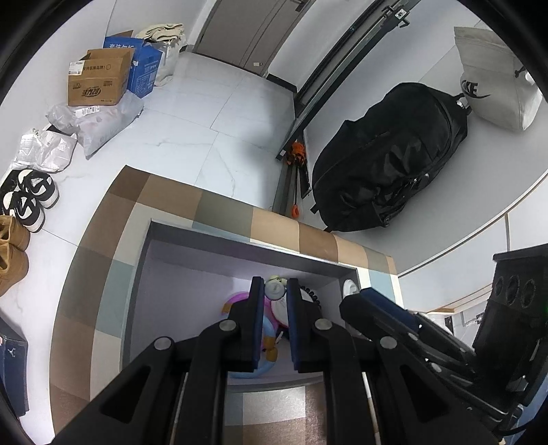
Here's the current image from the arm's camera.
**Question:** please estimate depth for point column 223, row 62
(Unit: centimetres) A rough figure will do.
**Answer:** Roughly 165 centimetres.

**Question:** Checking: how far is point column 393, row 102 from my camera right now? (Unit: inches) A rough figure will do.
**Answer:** Point column 393, row 102 sits about 14 inches away.

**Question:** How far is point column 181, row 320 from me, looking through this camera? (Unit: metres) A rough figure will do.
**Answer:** It's about 0.15 metres away.

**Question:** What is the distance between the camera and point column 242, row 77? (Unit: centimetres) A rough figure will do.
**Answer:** 156 centimetres.

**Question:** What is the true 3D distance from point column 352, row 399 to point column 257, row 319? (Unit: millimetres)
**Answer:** Best guess: 53 millimetres.

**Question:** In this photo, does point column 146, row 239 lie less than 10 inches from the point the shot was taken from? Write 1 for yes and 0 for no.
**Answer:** 1

